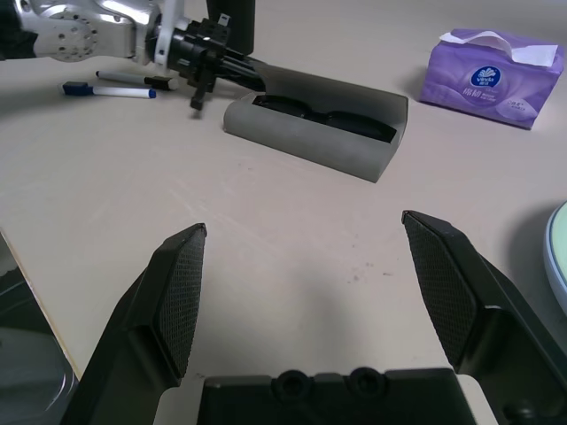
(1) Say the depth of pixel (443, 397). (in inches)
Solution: 2.4 in
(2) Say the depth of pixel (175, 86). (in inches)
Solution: 16.9 in
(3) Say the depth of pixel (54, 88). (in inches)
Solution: 16.8 in
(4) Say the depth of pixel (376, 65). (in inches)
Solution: 19.7 in
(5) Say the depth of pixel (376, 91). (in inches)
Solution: 11.9 in
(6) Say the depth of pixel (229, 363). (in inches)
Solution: 6.9 in
